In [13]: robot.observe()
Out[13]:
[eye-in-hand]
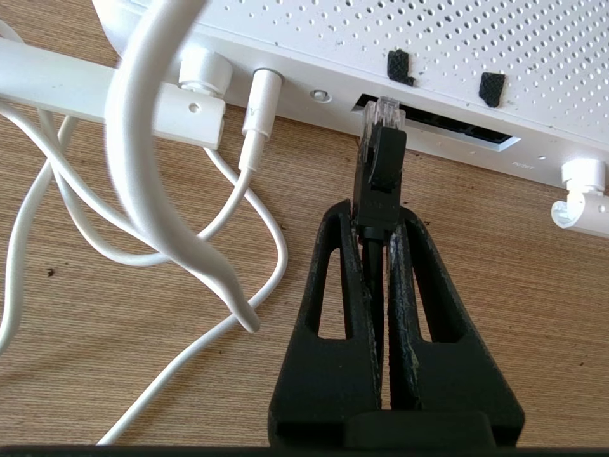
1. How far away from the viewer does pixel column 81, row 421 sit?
11.7cm
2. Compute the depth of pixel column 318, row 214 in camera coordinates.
14.5cm
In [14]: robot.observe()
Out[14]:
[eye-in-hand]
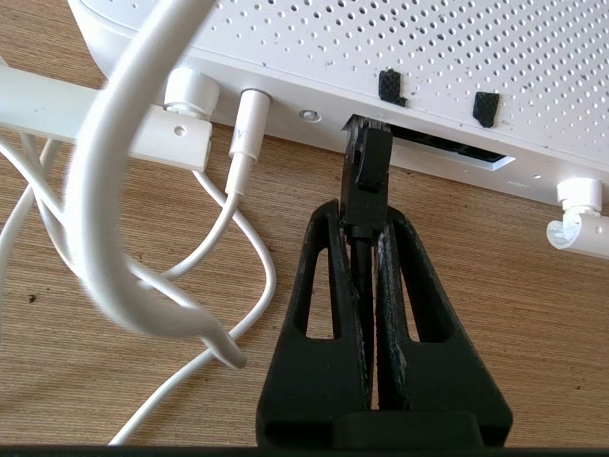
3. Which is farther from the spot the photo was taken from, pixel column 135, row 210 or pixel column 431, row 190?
Pixel column 431, row 190
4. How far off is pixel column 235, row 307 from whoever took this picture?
13.0cm
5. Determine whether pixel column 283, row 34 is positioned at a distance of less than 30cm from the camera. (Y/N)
Y
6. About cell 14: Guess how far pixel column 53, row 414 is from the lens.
11.3cm
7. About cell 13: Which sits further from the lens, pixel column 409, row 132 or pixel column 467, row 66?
Pixel column 409, row 132
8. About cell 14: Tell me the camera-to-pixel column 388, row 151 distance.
11.4cm
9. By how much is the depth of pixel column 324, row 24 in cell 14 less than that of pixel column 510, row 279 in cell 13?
3.7cm
